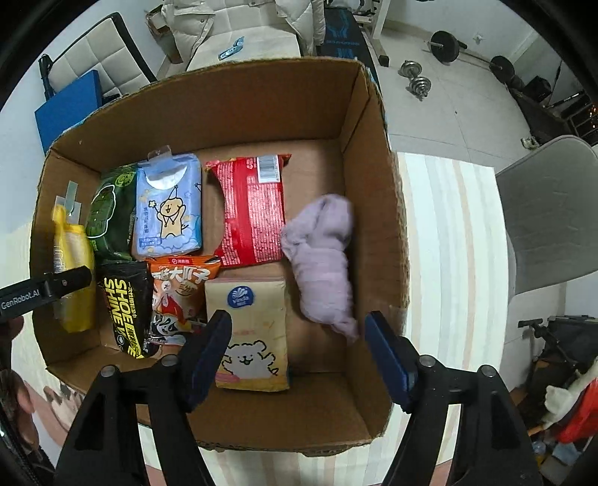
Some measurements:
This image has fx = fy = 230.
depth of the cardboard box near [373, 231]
~13.8 cm.
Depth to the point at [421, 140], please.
~91.9 cm.
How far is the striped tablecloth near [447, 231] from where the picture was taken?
~21.0 cm.
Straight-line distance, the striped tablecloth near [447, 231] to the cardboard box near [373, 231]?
~13.6 cm.
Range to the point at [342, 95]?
~14.2 cm.
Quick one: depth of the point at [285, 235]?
~17.0 cm.
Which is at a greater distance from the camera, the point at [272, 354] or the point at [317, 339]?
The point at [317, 339].
